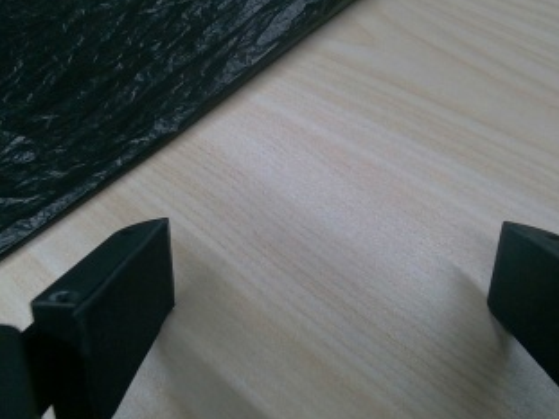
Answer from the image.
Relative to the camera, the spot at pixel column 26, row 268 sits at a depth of 13.8 centimetres.
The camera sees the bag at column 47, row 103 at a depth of 15.8 centimetres.
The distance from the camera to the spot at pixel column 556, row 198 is 12.8 centimetres.
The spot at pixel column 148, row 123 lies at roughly 15.3 centimetres from the camera.
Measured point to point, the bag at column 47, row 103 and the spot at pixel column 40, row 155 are 2.4 centimetres apart.
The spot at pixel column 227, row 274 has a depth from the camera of 13.0 centimetres.
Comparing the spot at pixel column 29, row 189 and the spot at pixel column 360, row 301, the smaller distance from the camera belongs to the spot at pixel column 360, row 301.
